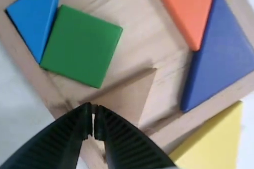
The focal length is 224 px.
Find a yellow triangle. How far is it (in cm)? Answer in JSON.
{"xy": [210, 157], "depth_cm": 13.4}
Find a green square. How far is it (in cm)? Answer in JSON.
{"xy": [81, 45], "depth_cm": 12.1}
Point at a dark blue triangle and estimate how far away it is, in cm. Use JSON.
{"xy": [222, 57], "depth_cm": 12.5}
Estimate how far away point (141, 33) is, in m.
0.127
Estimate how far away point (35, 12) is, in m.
0.119
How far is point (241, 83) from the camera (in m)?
0.129
